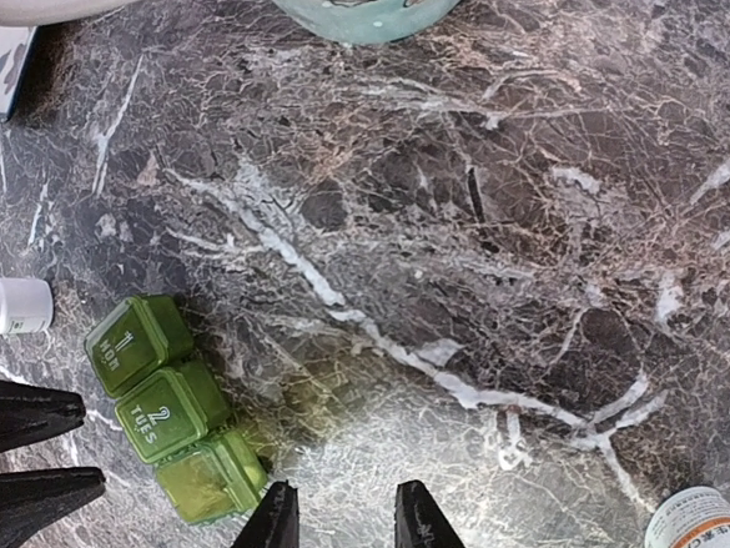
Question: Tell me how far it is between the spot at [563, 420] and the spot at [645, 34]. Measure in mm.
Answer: About 128 mm

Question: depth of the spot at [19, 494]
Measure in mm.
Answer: About 78 mm

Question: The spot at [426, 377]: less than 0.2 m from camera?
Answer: Yes

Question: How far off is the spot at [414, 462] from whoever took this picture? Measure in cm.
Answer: About 13 cm

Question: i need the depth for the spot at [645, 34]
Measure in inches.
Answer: About 4 in

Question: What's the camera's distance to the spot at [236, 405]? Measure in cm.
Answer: About 15 cm

